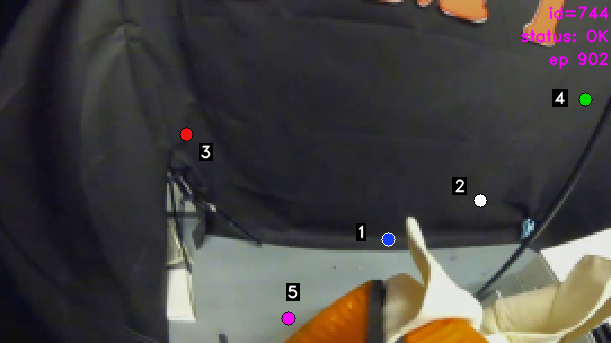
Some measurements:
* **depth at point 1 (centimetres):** 112.6
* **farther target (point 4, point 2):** point 2
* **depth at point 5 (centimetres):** 86.3
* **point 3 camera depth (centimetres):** 80.5
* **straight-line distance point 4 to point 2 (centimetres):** 67.0
